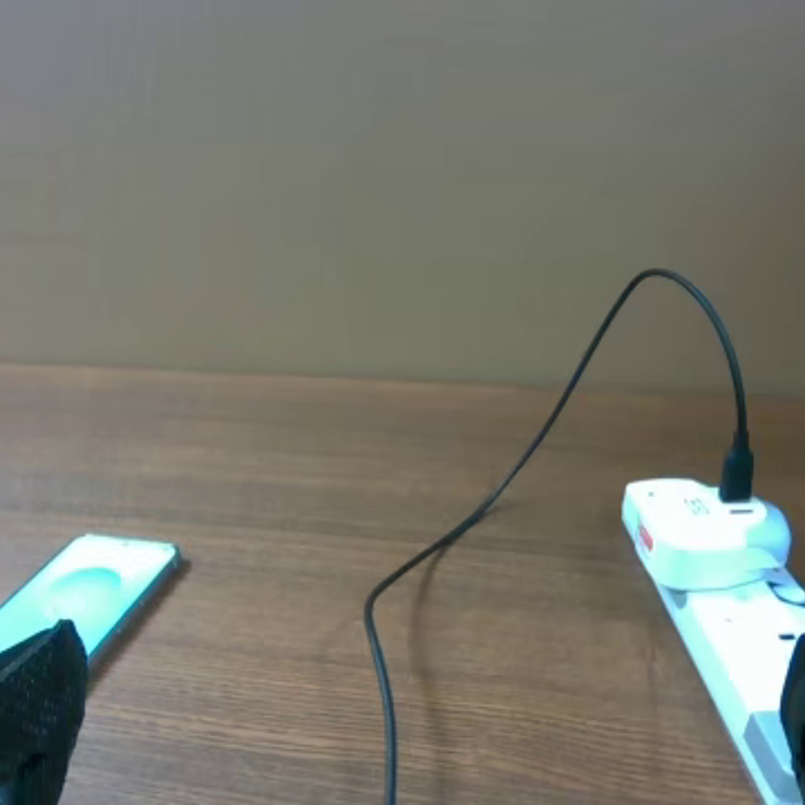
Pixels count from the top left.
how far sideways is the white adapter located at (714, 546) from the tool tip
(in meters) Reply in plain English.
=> The lateral shift required before the jaws line up with the white adapter located at (714, 546) is 0.131 m right.
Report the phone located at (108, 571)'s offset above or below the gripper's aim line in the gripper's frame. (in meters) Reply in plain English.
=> For the arm to point straight at the phone located at (108, 571), its up/down shift in the gripper's frame is 0.176 m down.
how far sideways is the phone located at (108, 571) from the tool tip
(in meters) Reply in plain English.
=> The lateral shift required before the jaws line up with the phone located at (108, 571) is 0.179 m left.
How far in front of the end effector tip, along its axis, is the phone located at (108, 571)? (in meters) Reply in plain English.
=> The approach-axis offset between the TCP and the phone located at (108, 571) is 0.245 m.
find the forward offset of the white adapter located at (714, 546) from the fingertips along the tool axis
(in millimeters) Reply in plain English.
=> Measured along the approach axis, the fingertips are short of the white adapter located at (714, 546) by 213 mm.
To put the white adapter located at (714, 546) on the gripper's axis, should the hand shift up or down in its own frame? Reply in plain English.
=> In the gripper's own frame, the vertical direction toward the white adapter located at (714, 546) is down.
